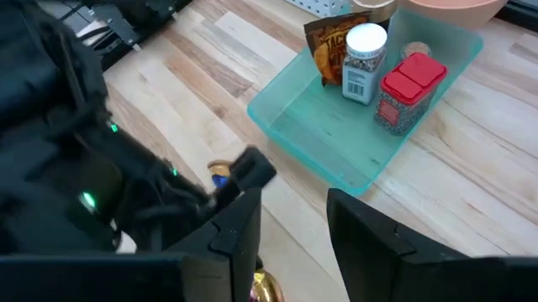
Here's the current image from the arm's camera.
In an image editor, if I drag the gripper horizontally until it overlaps the red-lidded jar @ [409, 84], which direction, right or left, do I drag?
right

In the camera's view, which direction should the gripper travel to reach the seasoning packet @ [325, 30], right or left?
right

Sorting the image centre and the red-lidded jar @ [409, 84] by x descending, which comes first, the centre or the object?
the object

